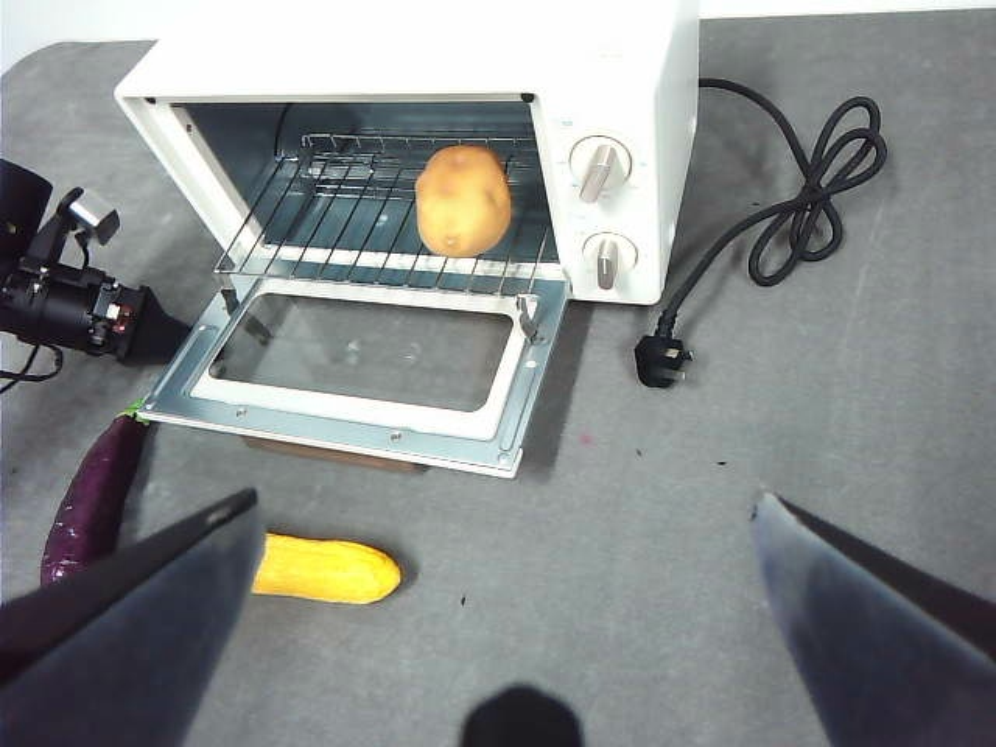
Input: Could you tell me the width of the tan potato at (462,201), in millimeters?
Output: approx. 64 mm
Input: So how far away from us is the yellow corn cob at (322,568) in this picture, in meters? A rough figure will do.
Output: approx. 0.42 m
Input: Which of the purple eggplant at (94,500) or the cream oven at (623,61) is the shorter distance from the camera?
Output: the cream oven
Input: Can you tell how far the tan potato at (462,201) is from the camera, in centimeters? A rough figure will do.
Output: approx. 45 cm
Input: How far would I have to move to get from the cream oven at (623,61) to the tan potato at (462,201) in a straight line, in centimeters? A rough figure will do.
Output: approx. 13 cm
